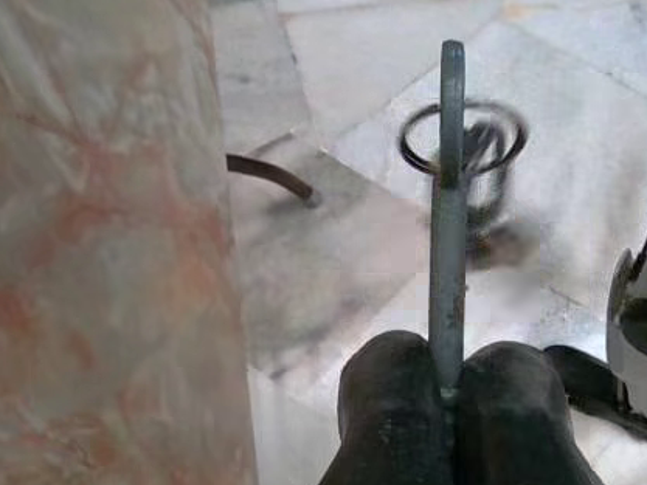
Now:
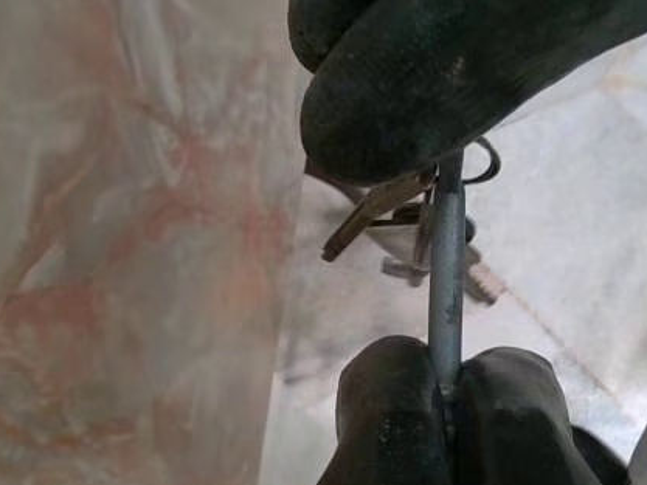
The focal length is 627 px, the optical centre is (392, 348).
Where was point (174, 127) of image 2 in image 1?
[66, 135]
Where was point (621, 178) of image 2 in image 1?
[542, 99]
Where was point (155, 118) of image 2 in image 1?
[43, 128]
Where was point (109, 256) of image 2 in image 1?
[28, 261]
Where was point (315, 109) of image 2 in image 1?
moved
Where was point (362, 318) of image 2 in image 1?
[328, 297]
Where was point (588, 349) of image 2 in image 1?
[552, 269]
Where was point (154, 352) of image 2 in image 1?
[104, 349]
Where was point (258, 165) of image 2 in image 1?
[172, 163]
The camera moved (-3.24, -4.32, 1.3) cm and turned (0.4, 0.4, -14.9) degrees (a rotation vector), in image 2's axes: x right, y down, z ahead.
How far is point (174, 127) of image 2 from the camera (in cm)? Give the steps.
Same point in image 1: (66, 135)
Lens distortion: small
Without the rotation = (66, 135) rotated by (-0.4, -0.4, 14.9) degrees = (127, 62)
Disparity in y = 62 - 127 = -65 px
Pixels from centre = 62 - 348 = -286 px
Depth = (focal length * move down - pixels from centre * move ahead) / disparity = (627 * (-4.32) - (-286) * 1.3) / (-65) = (-2708.64 - (-371.8)) / (-65) = -2336.84 / (-65) = 36.0 cm
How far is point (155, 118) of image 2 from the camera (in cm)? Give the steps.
Same point in image 1: (43, 128)
Lens distortion: small
Without the rotation = (43, 128) rotated by (-0.4, -0.4, 14.9) degrees = (106, 49)
Disparity in y = 49 - 118 = -69 px
Pixels from centre = 49 - 348 = -299 px
Depth = (focal length * move down - pixels from centre * move ahead) / disparity = (627 * (-4.32) - (-299) * 1.3) / (-69) = (-2708.64 - (-388.7)) / (-69) = -2319.94 / (-69) = 33.6 cm
